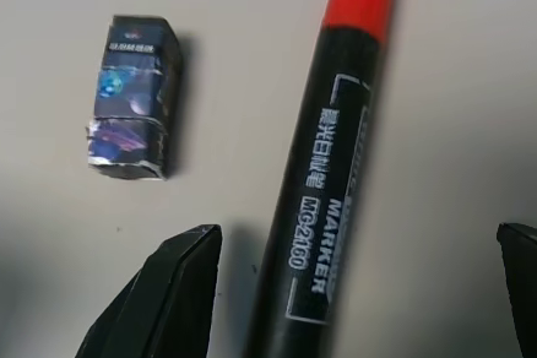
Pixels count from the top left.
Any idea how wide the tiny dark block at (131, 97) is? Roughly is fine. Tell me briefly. Looks like 2 cm.
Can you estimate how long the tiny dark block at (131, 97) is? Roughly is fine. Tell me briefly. Approximately 4 cm.
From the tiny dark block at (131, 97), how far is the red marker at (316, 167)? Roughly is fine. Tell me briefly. I'd say 5 cm.
